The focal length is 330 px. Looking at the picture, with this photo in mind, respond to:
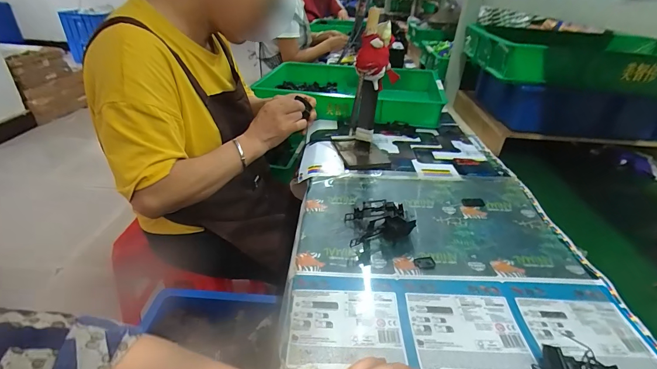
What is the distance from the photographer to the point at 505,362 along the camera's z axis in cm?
36.7

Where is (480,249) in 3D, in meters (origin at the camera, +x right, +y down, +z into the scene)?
(0.240, 0.102, 0.524)

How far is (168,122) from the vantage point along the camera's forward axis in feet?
1.807

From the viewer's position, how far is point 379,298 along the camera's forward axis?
0.430 metres

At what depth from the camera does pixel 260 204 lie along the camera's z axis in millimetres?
827

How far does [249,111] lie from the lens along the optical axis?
30.81 inches

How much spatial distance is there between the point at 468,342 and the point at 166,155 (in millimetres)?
505

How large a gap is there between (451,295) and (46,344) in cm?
41.6

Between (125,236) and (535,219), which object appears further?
(125,236)

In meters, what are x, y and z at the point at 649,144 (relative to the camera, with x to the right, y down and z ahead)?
(0.791, -0.099, 0.818)

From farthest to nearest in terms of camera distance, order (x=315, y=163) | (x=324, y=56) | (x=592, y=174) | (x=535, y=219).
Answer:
(x=324, y=56) → (x=592, y=174) → (x=315, y=163) → (x=535, y=219)

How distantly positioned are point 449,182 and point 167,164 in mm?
531

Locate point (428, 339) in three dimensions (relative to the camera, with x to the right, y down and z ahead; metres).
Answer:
(0.118, 0.182, 0.390)

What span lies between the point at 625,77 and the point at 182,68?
3.001 feet

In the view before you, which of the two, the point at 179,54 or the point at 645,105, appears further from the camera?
the point at 645,105

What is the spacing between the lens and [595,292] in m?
0.454

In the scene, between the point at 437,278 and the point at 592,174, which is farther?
the point at 592,174

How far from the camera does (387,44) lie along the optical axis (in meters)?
0.659

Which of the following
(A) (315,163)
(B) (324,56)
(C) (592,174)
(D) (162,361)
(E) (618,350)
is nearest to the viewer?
(D) (162,361)

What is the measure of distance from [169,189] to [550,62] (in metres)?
0.791

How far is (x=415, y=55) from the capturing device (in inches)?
80.67

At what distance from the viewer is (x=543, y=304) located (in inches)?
17.18

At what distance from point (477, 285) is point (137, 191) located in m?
0.524
